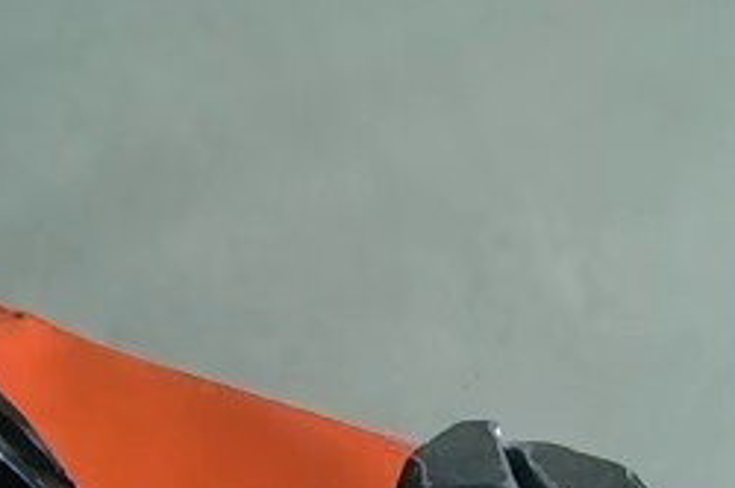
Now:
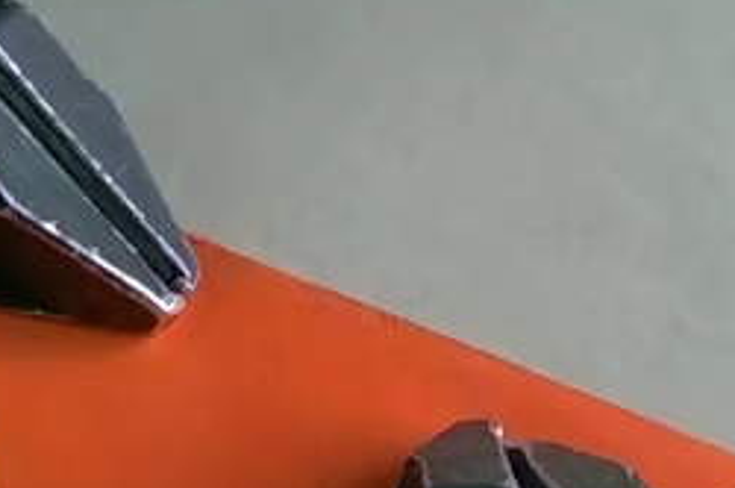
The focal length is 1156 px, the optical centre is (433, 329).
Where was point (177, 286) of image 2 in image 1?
moved
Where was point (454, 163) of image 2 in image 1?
[272, 255]
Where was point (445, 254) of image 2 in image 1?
[266, 336]
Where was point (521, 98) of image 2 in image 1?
[331, 191]
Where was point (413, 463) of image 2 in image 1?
on the gripper
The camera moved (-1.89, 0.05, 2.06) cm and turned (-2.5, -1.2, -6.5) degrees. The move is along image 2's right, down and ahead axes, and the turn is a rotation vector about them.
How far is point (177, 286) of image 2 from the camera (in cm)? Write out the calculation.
In image 1: it moved, so can't triangulate
Depth by eye ≈ 11.6 cm
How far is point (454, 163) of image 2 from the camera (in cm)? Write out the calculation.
In image 1: (272, 255)
Lens distortion: small
Corrected for the turn = (272, 255) rotated by (2.5, 1.2, 6.5) degrees = (308, 188)
Shift in x = 308 - 454 = -146 px
Pixels from centre = 308 - 433 = -125 px
Depth = (focal length · move right - pixels from centre · move ahead) / shift = (1156 · (-1.89) - (-125) · 2.06) / (-146) = (-2184.84 - (-257.5)) / (-146) = -1927.34 / (-146) = 13.2 cm
